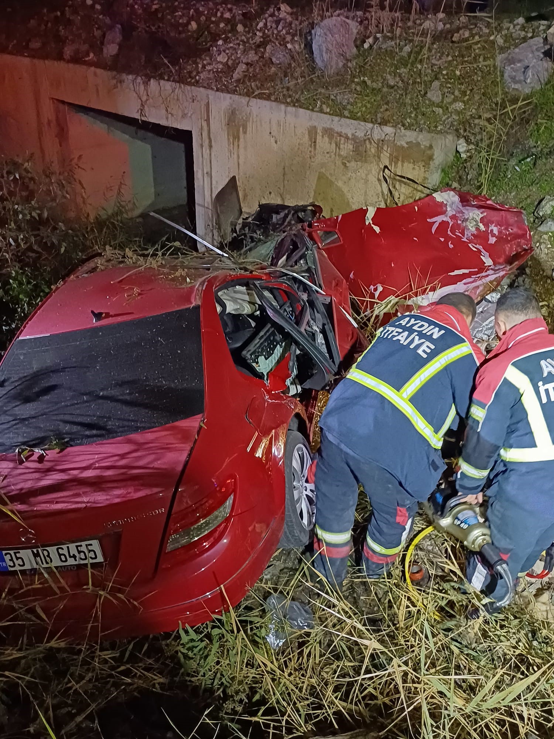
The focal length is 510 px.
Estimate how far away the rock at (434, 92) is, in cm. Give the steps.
Edges: (435, 80), (435, 103)
Physical size ≈ 26.8 cm
Apparent size = 103 - 80 = 23 px
Depth = focal length × physical size / apparent size = 510 × 26.8 / 23 = 594.3 cm
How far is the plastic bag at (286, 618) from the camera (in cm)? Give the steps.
Edges: (276, 594), (276, 650)
Physical size ≈ 28.1 cm
Apparent size = 650 - 594 = 56 px
Depth = focal length × physical size / apparent size = 510 × 28.1 / 56 = 255.9 cm
